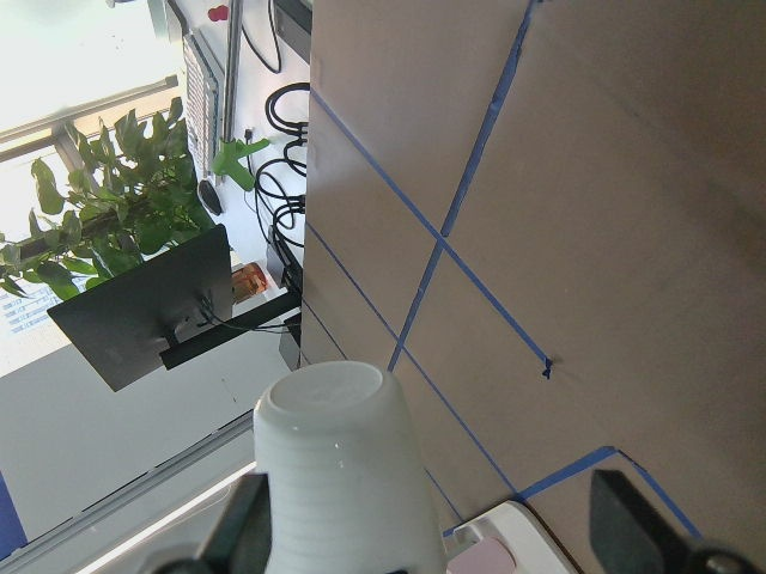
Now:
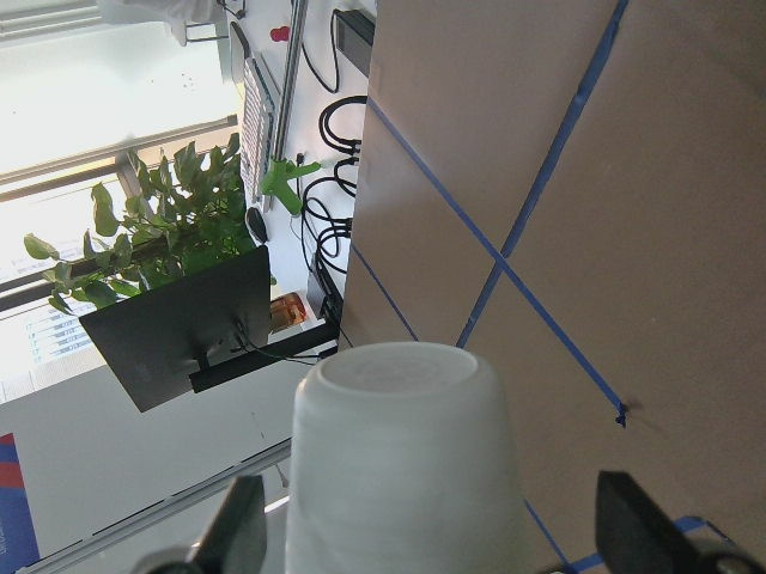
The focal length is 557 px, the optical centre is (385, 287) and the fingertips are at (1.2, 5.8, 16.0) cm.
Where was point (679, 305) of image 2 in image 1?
[584, 279]
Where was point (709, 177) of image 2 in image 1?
[598, 178]
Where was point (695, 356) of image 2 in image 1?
[599, 320]
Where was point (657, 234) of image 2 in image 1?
[563, 222]
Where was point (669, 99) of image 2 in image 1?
[564, 113]
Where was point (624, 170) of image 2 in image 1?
[534, 168]
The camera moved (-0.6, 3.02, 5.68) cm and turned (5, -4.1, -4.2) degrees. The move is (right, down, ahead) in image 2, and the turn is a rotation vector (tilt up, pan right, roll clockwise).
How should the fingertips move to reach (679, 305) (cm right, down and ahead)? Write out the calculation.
Match in image 1: (584, 279)
Lens distortion: small
With the camera's turn undone = (584, 279) rotated by (-5, 4.1, 4.2) degrees = (629, 345)
Disparity in x = 629 - 679 = -50 px
Pixels from centre = 629 - 385 = 244 px
Depth = (focal length * move right - pixels from centre * move ahead) / disparity = (557 * (-0.6) - 244 * 5.68) / (-50) = (-334.2 - 1385.92) / (-50) = -1720.12 / (-50) = 34.4 cm
Right of the camera = (x - centre x) * depth / focal length = (679 - 385) * 34.4 / 557 = 18.2 cm
Down from the camera = (y - centre y) * depth / focal length = (305 - 287) * 34.4 / 557 = 1.1 cm
Offset = (right, down, depth) - fingertips = (18.2, 1.1, 34.4) - (1.2, 5.8, 16.0) = (17.0, -4.7, 18.4) cm
Would closing now pinch that exact spot? no
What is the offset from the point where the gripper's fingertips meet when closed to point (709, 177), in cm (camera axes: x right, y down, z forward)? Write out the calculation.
Match in image 1: (598, 178)
Lens distortion: small
With the camera's turn undone = (598, 178) rotated by (-5, 4.1, 4.2) degrees = (648, 243)
Disparity in y = 243 - 177 = 66 px
Pixels from centre = 243 - 287 = -44 px
Depth = (focal length * move down - pixels from centre * move ahead) / disparity = (557 * 3.02 - (-44) * 5.68) / 66 = (1682.14 - (-249.92)) / 66 = 1932.06 / 66 = 29.3 cm
Right of the camera = (x - centre x) * depth / focal length = (709 - 385) * 29.3 / 557 = 17.0 cm
Down from the camera = (y - centre y) * depth / focal length = (177 - 287) * 29.3 / 557 = -5.8 cm
Offset = (right, down, depth) - fingertips = (17.0, -5.8, 29.3) - (1.2, 5.8, 16.0) = (15.8, -11.6, 13.3) cm
Would closing now pinch that exact spot? no
